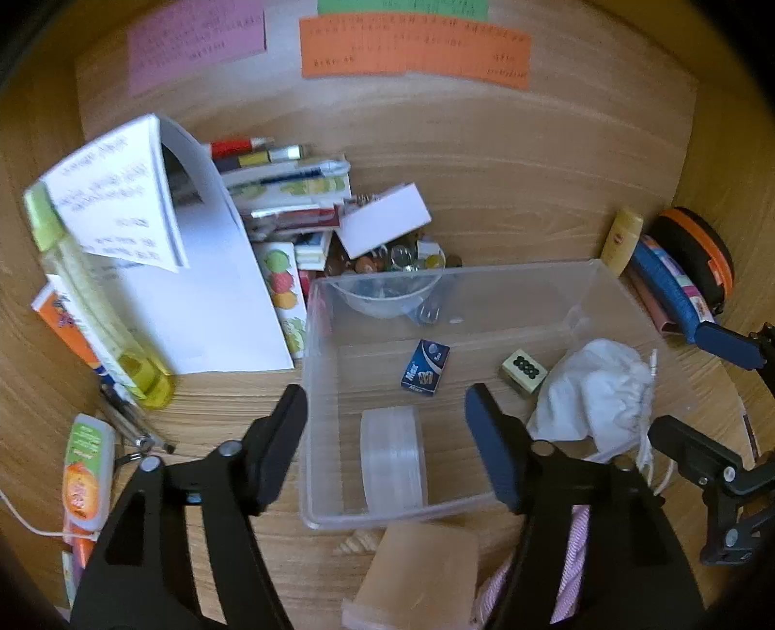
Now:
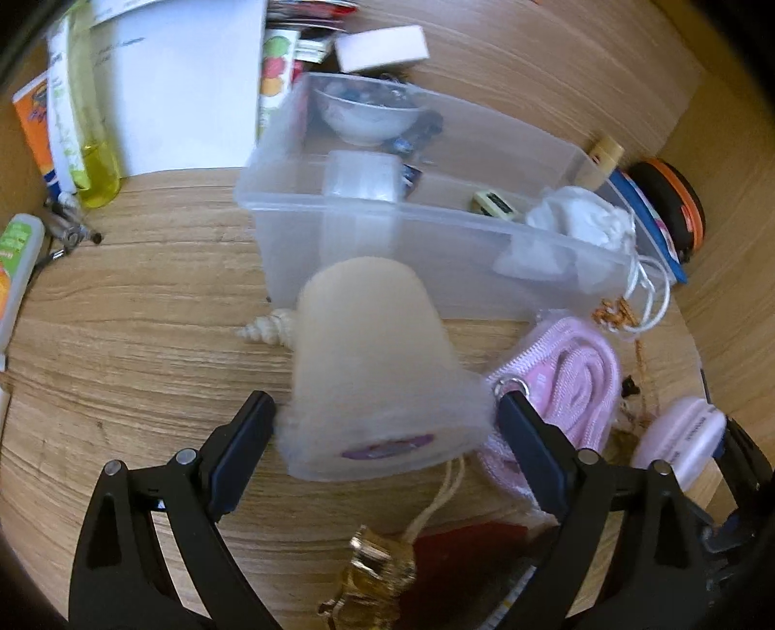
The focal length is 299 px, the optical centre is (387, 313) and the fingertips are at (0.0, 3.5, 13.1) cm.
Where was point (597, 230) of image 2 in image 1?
[616, 401]
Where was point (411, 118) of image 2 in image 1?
[429, 290]
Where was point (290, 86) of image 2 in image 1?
[304, 297]
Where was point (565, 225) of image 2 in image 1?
[584, 403]
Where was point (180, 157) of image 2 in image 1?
[224, 361]
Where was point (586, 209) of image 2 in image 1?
[604, 378]
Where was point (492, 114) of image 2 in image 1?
[508, 270]
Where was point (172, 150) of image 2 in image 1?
[214, 354]
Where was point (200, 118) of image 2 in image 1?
[228, 333]
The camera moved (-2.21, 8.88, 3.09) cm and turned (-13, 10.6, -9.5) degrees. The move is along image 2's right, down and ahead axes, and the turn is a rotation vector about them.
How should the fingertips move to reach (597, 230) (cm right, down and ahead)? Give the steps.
In image 1: (616, 401)
Lens distortion: too large to triangulate
Estimated depth ≈ 14.5 cm
Right of the camera ≈ 12.9 cm
Down from the camera ≈ -5.1 cm
Offset = (right, down, depth) − fingertips = (12.9, -5.1, 14.5) − (0.0, 3.5, 13.1) = (12.9, -8.6, 1.4) cm
Is that point where the fingertips would close? no
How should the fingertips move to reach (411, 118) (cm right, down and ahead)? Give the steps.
In image 1: (429, 290)
Lens distortion: too large to triangulate
Estimated depth ≈ 19.6 cm
Right of the camera ≈ 1.9 cm
Down from the camera ≈ -15.2 cm
Offset = (right, down, depth) − fingertips = (1.9, -15.2, 19.6) − (0.0, 3.5, 13.1) = (1.9, -18.7, 6.5) cm
Is that point where the fingertips would close? no
